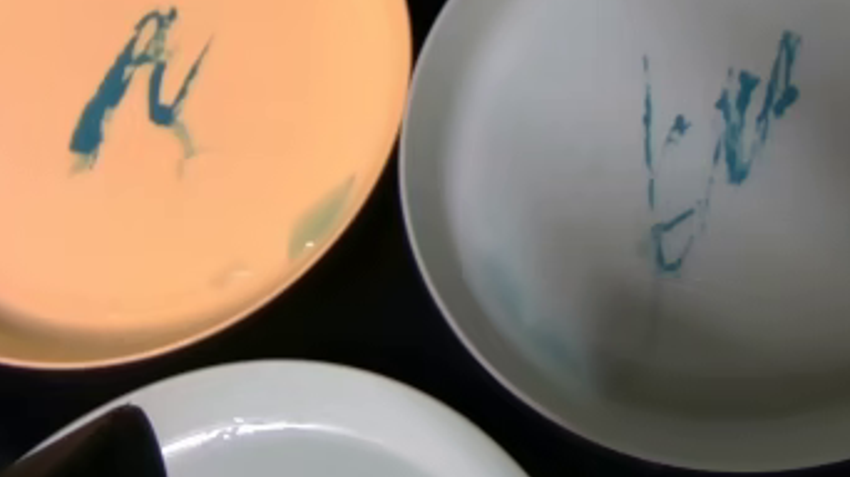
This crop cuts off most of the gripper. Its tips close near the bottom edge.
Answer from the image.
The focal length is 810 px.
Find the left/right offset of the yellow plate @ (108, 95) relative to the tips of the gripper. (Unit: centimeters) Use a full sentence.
The TCP must translate sideways to align with the yellow plate @ (108, 95), by 14.0 cm to the left.

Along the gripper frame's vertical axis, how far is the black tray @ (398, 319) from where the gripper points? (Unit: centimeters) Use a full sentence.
The TCP, moving up or down in the tool frame to center on the black tray @ (398, 319), needs to go 6.4 cm down.

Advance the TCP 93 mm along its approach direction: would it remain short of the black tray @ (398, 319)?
yep

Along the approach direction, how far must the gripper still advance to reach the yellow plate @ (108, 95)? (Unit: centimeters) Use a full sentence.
For the fingertips to be even with the yellow plate @ (108, 95), the arm must advance 17.4 cm.

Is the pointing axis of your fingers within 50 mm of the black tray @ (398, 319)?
nope

